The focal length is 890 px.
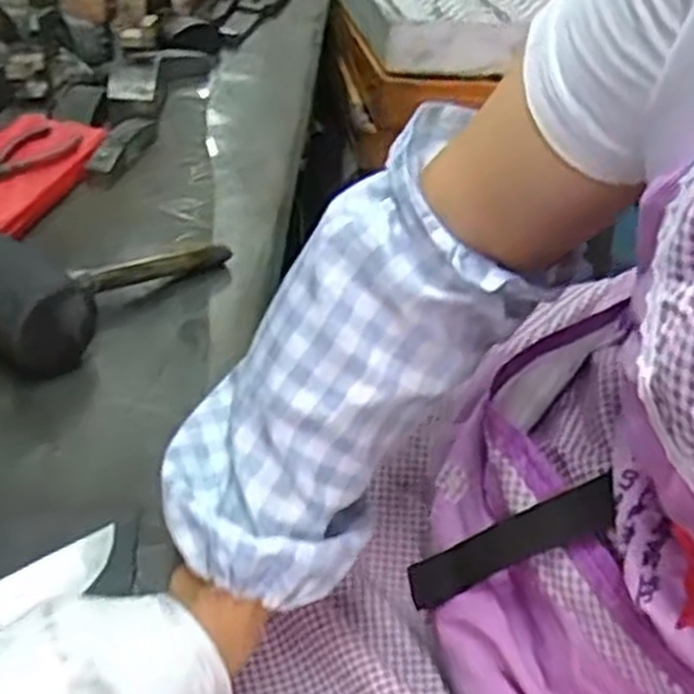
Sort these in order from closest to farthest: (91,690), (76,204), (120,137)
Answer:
(91,690) < (76,204) < (120,137)

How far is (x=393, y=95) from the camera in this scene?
151.0cm

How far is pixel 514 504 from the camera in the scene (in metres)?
0.483

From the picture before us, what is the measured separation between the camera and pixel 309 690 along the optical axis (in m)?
0.518

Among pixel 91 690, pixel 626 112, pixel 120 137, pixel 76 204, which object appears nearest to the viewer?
pixel 626 112

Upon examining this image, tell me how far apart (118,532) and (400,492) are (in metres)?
0.187

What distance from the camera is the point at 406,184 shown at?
1.305ft

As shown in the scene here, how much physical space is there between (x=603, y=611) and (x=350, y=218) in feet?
0.719

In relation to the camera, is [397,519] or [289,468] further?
[397,519]

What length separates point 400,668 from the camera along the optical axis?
0.525 metres

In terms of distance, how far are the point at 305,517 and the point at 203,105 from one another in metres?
0.798

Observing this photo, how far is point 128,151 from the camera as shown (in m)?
0.919

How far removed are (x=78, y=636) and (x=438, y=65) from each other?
1.319m

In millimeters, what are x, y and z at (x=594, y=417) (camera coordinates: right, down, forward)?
(130, 36, 481)

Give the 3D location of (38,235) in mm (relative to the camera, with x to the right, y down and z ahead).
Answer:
(-265, -96, 741)

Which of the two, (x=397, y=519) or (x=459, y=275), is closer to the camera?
(x=459, y=275)

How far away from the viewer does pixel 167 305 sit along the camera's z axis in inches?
28.18

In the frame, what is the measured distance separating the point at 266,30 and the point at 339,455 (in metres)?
1.163

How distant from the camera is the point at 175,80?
112.5 cm

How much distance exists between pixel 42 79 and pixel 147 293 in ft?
1.463

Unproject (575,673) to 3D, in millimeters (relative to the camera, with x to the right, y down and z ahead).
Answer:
(111, 160, 452)

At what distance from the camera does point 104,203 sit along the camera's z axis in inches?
33.41
